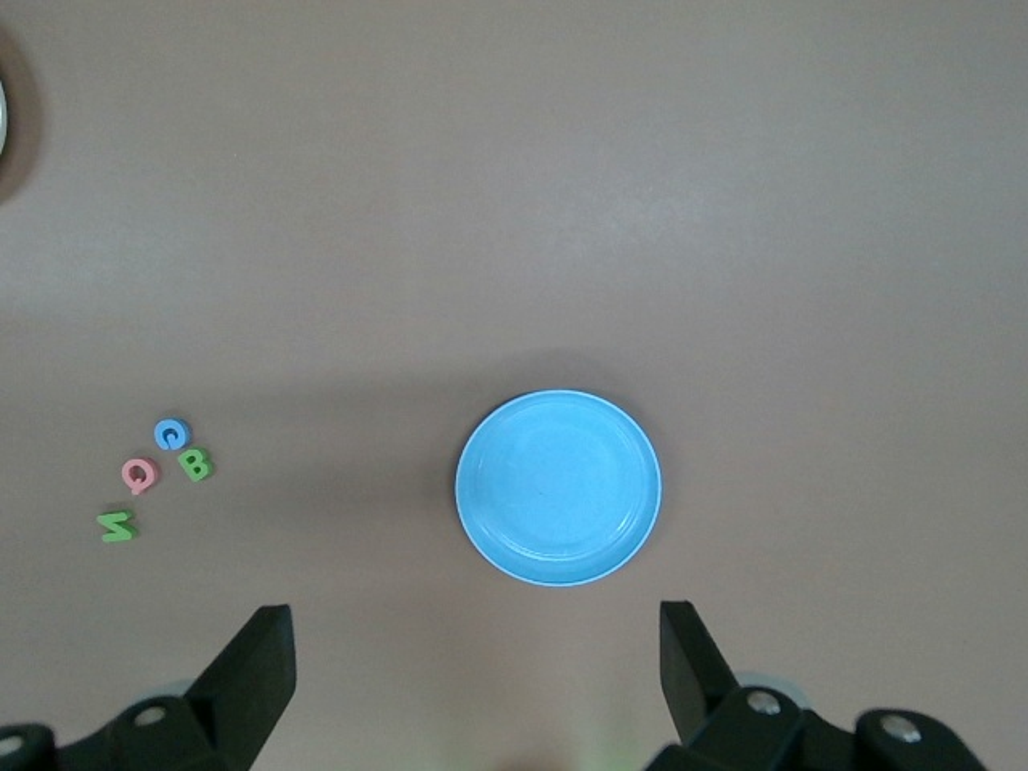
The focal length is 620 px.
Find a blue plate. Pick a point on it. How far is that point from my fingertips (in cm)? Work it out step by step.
Where the fingertips would meet: at (476, 614), depth ≈ 16.4 cm
Blue plate: at (558, 473), depth ≈ 61.7 cm
Ahead = object depth − fingertip depth = 61.7 − 16.4 = 45.3 cm
Right of the fingertips ≈ 5.1 cm
Down from the fingertips ≈ 2.4 cm
Straight-line distance = √(ahead² + right² + down²) = √(45.3² + 5.1² + 2.4²) = 45.6 cm
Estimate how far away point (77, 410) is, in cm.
62.1
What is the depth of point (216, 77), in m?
0.57
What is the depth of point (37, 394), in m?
0.62
